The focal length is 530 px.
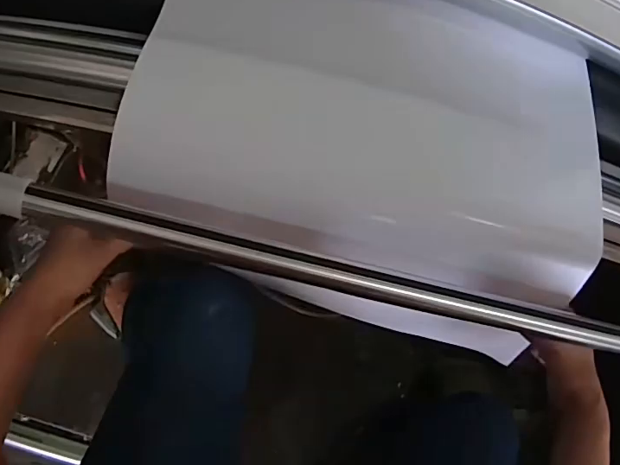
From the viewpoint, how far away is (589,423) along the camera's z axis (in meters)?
0.420

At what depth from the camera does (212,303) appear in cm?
51.3

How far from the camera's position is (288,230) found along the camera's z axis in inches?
17.56

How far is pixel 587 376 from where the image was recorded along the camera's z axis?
17.44 inches

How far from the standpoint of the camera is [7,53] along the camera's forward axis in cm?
39.8

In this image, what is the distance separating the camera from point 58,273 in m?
0.404

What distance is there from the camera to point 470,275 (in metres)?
0.472

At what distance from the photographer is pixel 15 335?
14.58 inches

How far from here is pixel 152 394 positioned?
46.8 centimetres
